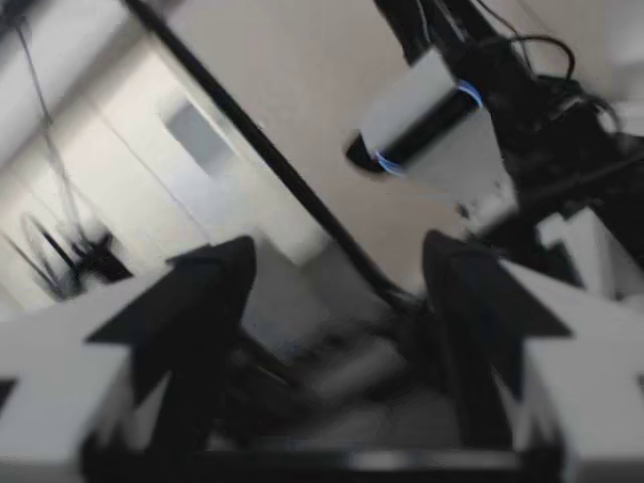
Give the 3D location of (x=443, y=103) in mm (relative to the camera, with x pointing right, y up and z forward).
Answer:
(59, 70, 304)

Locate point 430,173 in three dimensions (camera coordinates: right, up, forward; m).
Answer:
(0.058, 0.040, 0.335)

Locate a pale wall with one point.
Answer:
[303, 91]

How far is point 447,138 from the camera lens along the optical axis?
319 mm

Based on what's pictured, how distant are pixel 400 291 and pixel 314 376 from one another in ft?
0.70

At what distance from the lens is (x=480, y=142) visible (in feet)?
1.06

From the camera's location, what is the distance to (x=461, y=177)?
337 millimetres

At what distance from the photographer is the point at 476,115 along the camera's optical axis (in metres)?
0.31

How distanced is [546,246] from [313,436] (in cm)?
69.1

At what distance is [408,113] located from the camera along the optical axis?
1.033 feet

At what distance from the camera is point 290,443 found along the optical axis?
932 mm

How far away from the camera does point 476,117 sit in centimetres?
31.1

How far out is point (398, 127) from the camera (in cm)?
31.7
